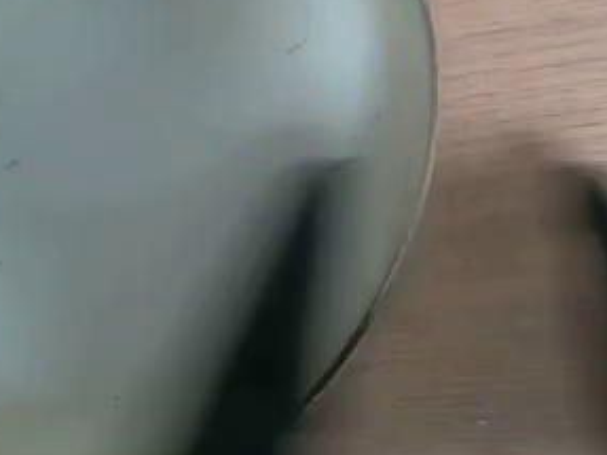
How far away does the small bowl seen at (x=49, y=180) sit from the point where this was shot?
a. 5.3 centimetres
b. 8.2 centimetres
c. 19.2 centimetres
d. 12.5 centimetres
c
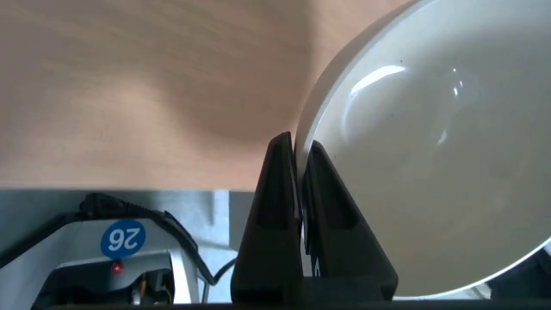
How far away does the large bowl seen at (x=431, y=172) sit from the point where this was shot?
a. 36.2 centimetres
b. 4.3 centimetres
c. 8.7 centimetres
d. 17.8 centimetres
d
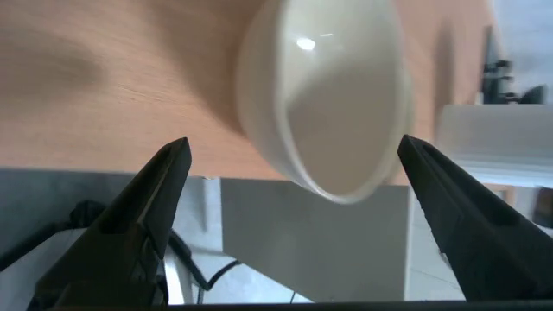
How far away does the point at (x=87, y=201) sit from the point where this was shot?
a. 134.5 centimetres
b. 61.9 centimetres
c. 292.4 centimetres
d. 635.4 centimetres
b
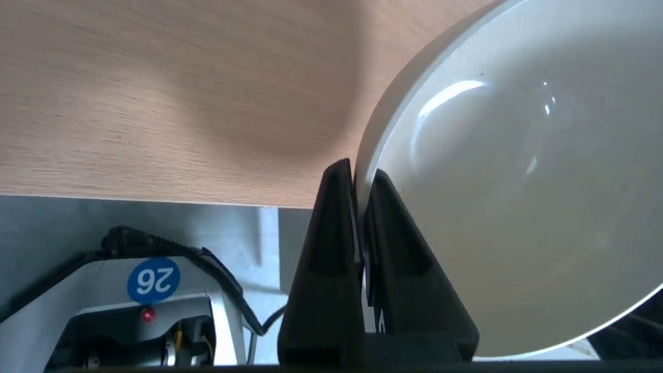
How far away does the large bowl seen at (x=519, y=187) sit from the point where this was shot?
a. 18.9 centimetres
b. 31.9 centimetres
a
